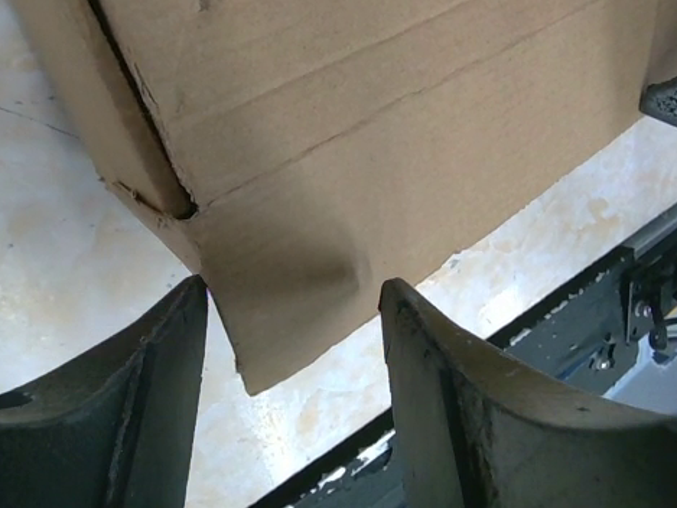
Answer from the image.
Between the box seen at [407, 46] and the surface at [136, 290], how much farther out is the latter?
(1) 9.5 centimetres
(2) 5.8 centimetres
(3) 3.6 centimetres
(2) 5.8 centimetres
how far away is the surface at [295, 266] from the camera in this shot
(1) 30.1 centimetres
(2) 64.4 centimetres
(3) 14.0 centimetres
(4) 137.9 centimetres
(3) 14.0 centimetres
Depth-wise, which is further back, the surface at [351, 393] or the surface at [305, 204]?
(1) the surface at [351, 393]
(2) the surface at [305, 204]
(1) the surface at [351, 393]
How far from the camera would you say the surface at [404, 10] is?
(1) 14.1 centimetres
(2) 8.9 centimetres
(1) 14.1 centimetres
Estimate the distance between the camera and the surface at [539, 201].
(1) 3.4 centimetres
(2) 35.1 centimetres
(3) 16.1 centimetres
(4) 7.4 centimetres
(2) 35.1 centimetres
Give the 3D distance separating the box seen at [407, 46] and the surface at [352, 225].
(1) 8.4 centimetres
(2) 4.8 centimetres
(2) 4.8 centimetres
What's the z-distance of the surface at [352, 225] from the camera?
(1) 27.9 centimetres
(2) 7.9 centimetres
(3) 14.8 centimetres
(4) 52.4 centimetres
(3) 14.8 centimetres
